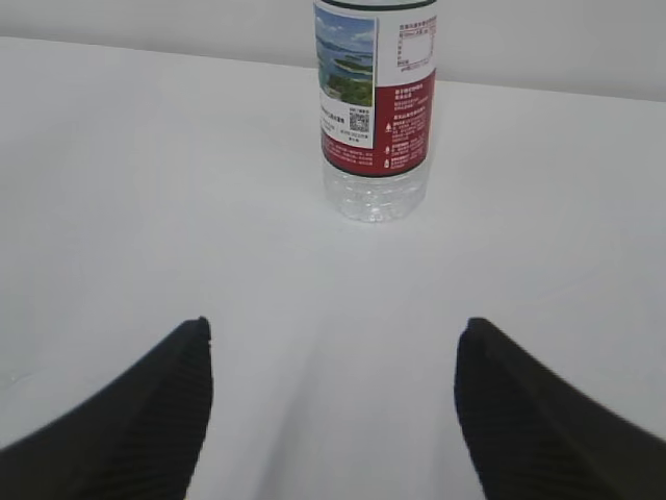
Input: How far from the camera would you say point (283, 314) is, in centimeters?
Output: 25.2
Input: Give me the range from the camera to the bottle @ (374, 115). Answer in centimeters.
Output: 25.8
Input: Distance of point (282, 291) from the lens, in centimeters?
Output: 26.5
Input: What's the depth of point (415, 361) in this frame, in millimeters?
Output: 227
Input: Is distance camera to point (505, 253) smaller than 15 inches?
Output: yes
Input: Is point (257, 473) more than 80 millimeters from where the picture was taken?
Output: yes
